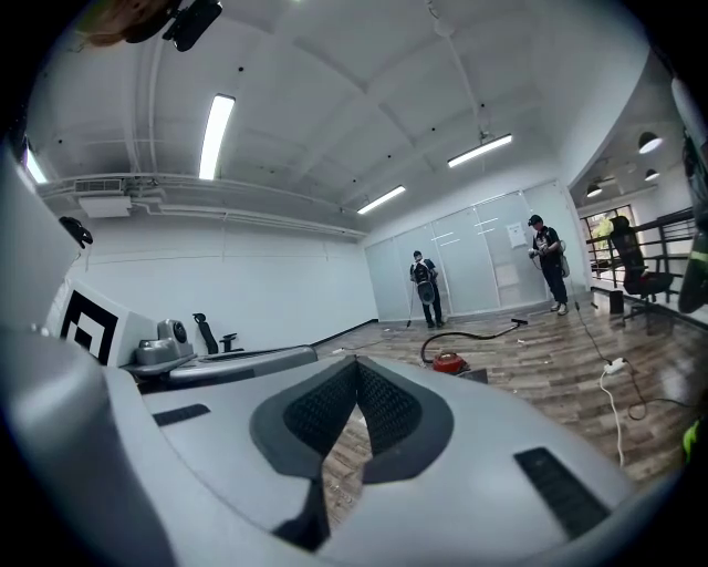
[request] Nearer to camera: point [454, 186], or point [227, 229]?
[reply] point [227, 229]
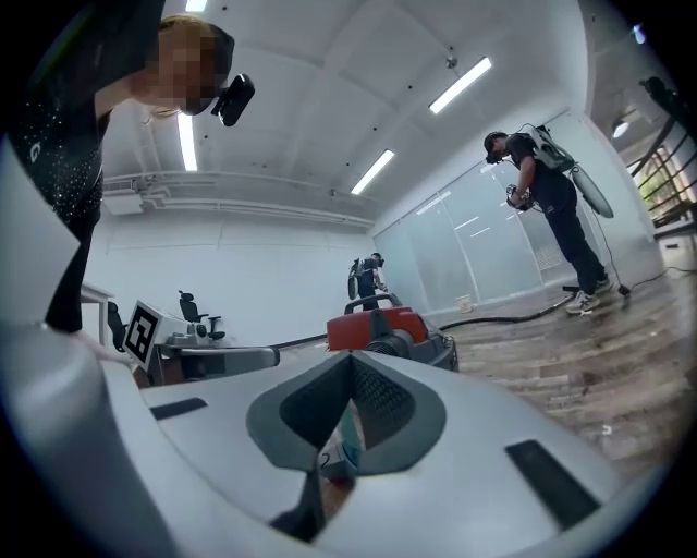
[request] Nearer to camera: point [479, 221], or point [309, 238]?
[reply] point [479, 221]
